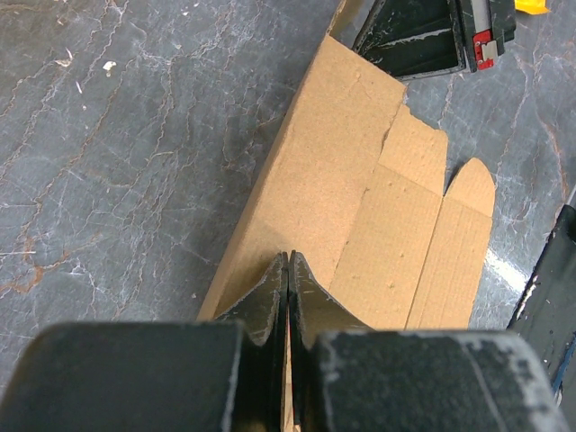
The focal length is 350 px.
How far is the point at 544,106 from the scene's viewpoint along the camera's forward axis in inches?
12.97

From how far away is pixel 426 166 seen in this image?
278 millimetres

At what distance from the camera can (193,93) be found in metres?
0.236

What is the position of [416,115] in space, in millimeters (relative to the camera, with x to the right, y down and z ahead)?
(100, -82, 286)

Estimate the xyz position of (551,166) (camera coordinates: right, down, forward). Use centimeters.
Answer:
(23.8, -4.7, 32.2)

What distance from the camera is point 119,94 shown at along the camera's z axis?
22.3 centimetres

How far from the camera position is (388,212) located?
10.43 inches

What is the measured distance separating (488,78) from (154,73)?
0.920ft

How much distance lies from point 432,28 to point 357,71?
0.211ft

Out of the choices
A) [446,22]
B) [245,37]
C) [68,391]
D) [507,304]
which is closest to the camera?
[68,391]

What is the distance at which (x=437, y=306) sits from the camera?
0.266 metres

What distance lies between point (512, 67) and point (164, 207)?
33.1 cm

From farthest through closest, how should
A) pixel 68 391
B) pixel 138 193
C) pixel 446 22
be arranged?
1. pixel 138 193
2. pixel 446 22
3. pixel 68 391

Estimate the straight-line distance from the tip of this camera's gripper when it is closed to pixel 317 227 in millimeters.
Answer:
22

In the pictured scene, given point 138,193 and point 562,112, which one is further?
point 562,112

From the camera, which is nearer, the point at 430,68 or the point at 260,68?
the point at 430,68

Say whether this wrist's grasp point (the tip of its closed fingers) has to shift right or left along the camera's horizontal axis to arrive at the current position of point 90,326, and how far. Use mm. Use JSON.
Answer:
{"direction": "left", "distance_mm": 17}

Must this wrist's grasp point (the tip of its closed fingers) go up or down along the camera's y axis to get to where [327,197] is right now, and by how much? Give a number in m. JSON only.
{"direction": "up", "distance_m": 0.028}

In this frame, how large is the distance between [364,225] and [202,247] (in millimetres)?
115

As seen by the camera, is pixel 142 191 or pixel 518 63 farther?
pixel 518 63

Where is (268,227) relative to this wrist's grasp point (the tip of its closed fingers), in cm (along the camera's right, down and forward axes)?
(-0.8, -1.5, 0.2)

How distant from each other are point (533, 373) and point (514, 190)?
326 millimetres

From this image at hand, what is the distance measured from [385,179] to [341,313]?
197mm

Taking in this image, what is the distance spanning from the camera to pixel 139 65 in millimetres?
228

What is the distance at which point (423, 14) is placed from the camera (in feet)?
0.647

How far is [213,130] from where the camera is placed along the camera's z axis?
23.7 cm

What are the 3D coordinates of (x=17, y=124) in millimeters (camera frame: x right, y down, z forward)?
(-162, -54, 204)
